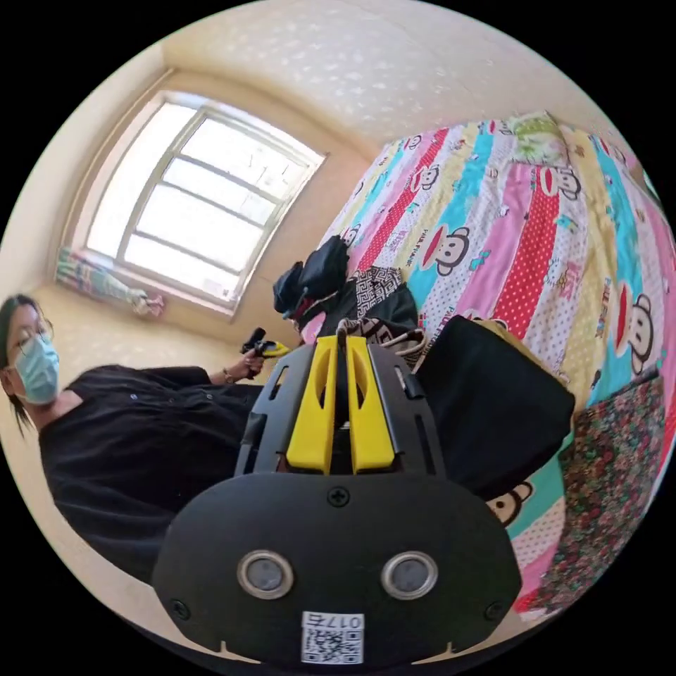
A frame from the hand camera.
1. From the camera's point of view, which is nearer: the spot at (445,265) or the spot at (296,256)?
the spot at (445,265)
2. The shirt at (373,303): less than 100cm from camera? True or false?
true
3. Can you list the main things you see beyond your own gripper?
A masked person, a window, a bed, clothes, another gripper
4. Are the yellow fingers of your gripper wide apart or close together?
Close together
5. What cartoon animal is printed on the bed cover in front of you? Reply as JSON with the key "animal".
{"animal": "monkey"}
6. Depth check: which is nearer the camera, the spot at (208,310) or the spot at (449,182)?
the spot at (449,182)
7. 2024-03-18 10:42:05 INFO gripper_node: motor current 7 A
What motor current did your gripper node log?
The gripper node logged a motor current of 7 A.
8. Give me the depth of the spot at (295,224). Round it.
roughly 169cm
